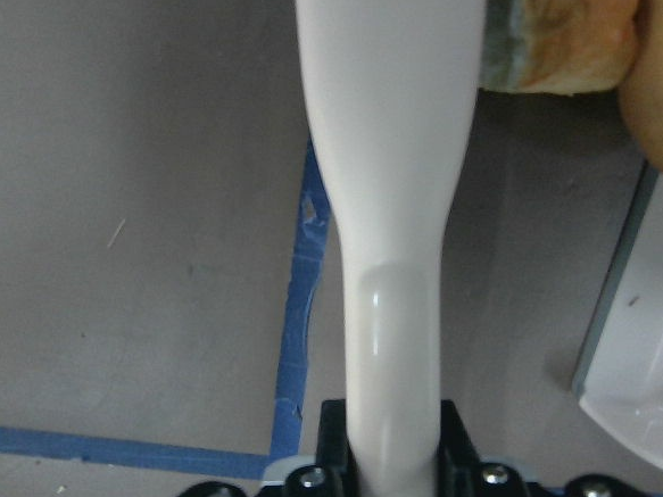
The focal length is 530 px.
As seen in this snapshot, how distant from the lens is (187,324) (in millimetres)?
175

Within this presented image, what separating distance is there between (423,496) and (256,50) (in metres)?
0.130

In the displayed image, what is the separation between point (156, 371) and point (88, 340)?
0.079 feet

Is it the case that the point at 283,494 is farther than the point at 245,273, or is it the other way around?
the point at 245,273

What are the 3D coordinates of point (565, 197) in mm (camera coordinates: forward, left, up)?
(168, -76, 17)

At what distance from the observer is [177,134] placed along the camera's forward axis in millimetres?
162

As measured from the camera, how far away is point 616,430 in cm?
18.7

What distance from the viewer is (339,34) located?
104 millimetres

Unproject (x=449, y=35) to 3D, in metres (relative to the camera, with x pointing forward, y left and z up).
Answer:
(0.101, -0.023, 0.041)

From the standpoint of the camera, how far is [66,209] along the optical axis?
167 millimetres

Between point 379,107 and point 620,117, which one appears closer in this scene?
point 379,107

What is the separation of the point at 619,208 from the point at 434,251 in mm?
88

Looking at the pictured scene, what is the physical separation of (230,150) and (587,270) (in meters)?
0.123

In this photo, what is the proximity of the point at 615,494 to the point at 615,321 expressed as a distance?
0.090 metres

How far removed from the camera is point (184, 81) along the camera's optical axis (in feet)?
0.522

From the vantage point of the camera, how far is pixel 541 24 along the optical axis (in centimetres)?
11.9

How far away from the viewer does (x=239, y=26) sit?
0.156m

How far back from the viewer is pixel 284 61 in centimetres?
15.8

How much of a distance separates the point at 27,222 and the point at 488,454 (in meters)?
0.173

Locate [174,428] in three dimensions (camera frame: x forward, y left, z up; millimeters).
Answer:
(183, 54, -62)
